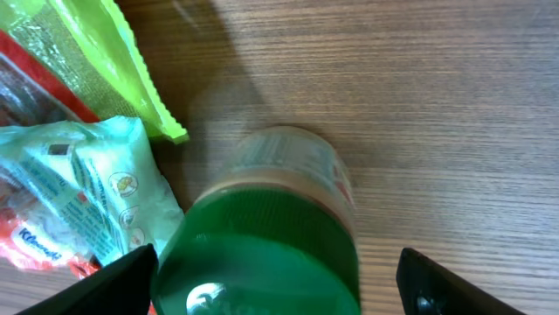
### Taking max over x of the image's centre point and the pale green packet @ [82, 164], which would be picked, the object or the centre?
The centre

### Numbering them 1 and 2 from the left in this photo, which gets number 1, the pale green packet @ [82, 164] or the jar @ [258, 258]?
The pale green packet

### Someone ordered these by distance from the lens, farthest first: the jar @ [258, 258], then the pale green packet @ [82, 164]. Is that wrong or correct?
Wrong

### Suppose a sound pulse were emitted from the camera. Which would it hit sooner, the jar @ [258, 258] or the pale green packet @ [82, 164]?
The jar

